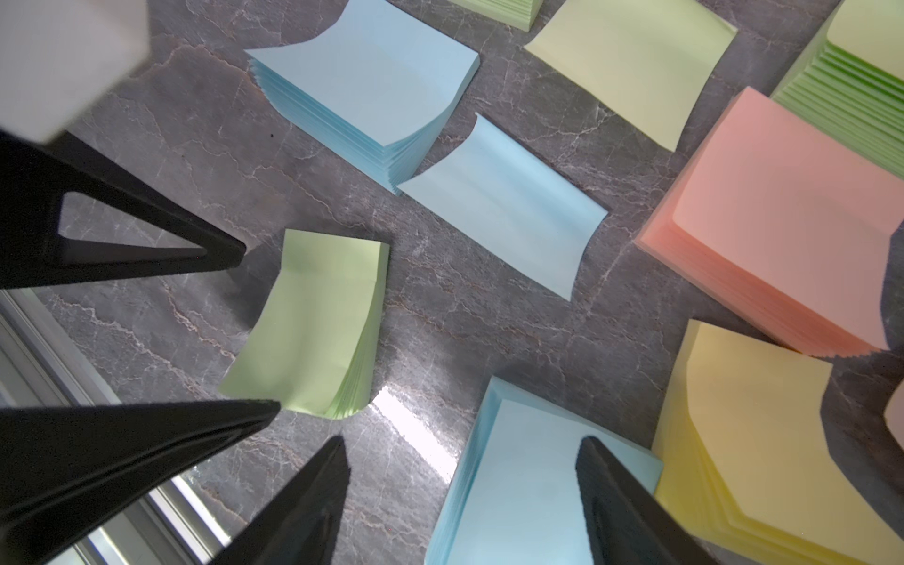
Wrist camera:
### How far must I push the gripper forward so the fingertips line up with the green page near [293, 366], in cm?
5.4

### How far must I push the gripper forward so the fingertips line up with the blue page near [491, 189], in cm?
9.4

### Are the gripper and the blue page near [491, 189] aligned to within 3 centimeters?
no

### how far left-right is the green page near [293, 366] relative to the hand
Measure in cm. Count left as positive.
8.1

